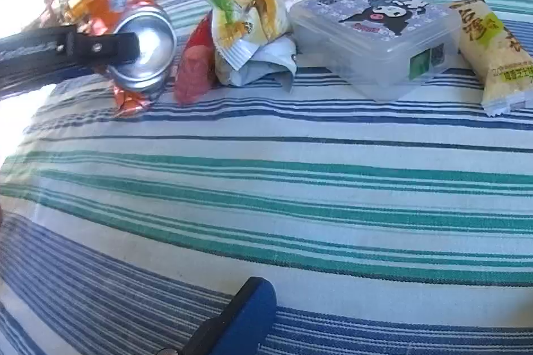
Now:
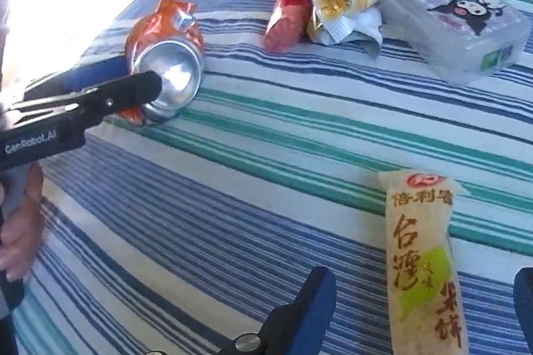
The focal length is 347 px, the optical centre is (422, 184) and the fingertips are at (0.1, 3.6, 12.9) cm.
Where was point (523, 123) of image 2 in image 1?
[472, 129]
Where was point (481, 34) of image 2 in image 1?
[403, 34]
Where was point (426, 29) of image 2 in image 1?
[342, 45]
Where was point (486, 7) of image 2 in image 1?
[407, 8]
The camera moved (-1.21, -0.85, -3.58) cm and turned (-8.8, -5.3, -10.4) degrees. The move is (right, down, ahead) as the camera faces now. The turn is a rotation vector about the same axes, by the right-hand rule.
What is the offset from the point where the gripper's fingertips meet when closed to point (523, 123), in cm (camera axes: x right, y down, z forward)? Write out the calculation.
Same point in image 1: (472, 129)
Lens distortion: small
Without the rotation = (472, 129) rotated by (8.8, 5.3, 10.4) degrees = (522, 85)
Parallax in y = 85 - 123 = -38 px
Pixels from centre = 85 - 184 = -99 px
Depth = (focal length * move down - pixels from centre * move ahead) / parallax = (347 * (-0.85) - (-99) * (-3.58)) / (-38) = (-294.95 - 354.42) / (-38) = -649.37 / (-38) = 17.1 cm
Right of the camera ~ 5.2 cm
Down from the camera ~ -3.1 cm
From the fingertips = (right, down, depth) - fingertips = (5.2, -3.1, 17.1) - (0.1, 3.6, 12.9) = (5.1, -6.7, 4.2) cm
Would the fingertips close on that exact spot? no
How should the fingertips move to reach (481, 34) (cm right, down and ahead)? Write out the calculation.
Same point in image 1: (403, 34)
Lens distortion: large, but it has little effect on this depth
Without the rotation = (403, 34) rotated by (8.8, 5.3, 10.4) degrees = (470, -33)
Parallax in y = -33 - 34 = -67 px
Pixels from centre = -33 - 184 = -217 px
Depth = (focal length * move down - pixels from centre * move ahead) / parallax = (347 * (-0.85) - (-217) * (-3.58)) / (-67) = (-294.95 - 776.86) / (-67) = -1071.81 / (-67) = 16.0 cm
Right of the camera ~ 3.0 cm
Down from the camera ~ -7.5 cm
From the fingertips = (right, down, depth) - fingertips = (3.0, -7.5, 16.0) - (0.1, 3.6, 12.9) = (2.9, -11.1, 3.1) cm
Would the fingertips close on that exact spot? no
